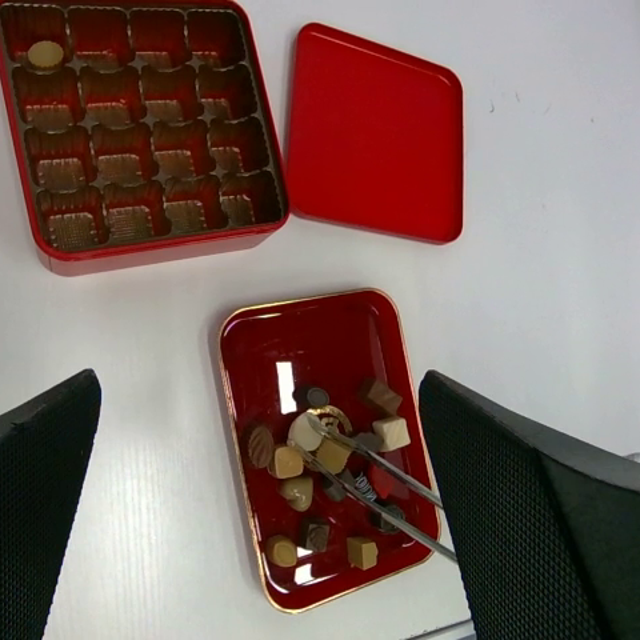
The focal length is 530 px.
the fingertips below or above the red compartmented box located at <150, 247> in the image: below
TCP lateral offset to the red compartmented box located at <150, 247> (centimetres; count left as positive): 8
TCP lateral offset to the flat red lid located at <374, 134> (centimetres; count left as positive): -10
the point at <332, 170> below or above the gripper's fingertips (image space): above
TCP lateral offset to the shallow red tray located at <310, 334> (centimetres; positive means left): -4
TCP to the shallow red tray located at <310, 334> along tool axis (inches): 8
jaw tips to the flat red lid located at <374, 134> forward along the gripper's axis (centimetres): 37
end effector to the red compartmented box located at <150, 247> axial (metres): 0.19
